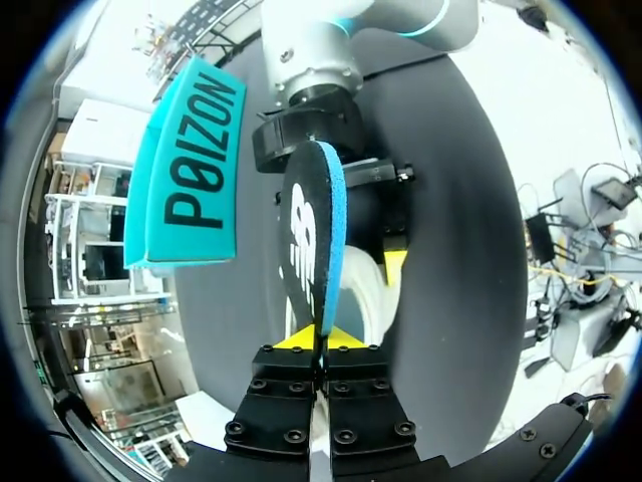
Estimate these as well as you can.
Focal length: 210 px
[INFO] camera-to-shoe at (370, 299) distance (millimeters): 152
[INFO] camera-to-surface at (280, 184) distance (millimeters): 293
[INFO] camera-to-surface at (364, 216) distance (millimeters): 231
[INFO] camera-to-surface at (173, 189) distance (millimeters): 239
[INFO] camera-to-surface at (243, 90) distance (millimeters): 351
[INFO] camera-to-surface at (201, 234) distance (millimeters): 281
